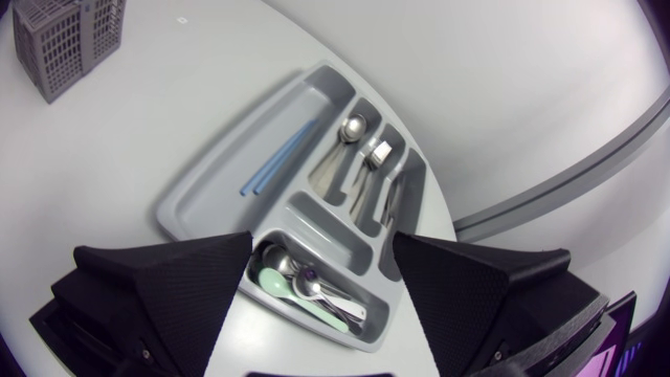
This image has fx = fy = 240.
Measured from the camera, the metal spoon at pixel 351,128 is 15.7 inches away.
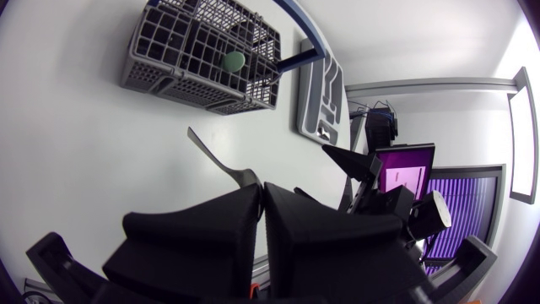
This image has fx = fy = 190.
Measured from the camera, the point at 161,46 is 6.2 inches away.
